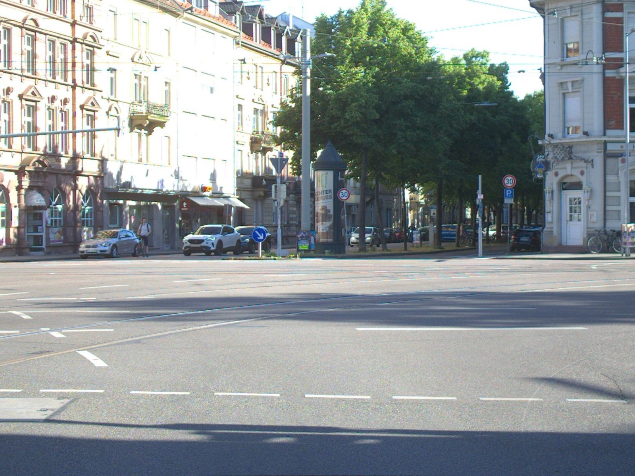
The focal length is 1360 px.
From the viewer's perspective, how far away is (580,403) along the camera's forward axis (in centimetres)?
1085

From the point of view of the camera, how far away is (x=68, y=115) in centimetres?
7167

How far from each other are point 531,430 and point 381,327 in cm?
802

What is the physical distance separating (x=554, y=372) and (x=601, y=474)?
188 inches

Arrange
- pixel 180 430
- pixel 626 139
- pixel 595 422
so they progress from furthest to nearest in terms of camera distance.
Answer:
pixel 626 139, pixel 595 422, pixel 180 430

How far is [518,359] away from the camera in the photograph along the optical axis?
547 inches

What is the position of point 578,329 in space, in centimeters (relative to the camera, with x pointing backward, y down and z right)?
(-1728, 116, 331)

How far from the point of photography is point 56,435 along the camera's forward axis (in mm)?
8798

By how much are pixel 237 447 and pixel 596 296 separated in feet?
51.5

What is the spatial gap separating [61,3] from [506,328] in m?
57.3

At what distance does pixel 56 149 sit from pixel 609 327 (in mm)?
55132

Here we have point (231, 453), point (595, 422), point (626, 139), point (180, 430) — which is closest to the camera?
point (231, 453)

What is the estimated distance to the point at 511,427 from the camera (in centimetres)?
962

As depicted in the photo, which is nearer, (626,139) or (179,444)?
(179,444)

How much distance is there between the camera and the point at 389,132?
230 feet

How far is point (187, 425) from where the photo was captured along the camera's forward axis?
30.8 feet

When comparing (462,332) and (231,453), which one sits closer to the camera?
(231,453)

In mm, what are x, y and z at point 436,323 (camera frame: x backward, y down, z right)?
(-18127, 1133, 1581)

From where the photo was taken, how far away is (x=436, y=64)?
227ft

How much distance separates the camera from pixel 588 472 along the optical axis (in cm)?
807

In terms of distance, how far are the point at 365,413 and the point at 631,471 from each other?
8.24ft

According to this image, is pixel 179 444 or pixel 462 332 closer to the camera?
pixel 179 444

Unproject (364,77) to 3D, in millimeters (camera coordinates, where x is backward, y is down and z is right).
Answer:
(-66013, -7728, 2278)
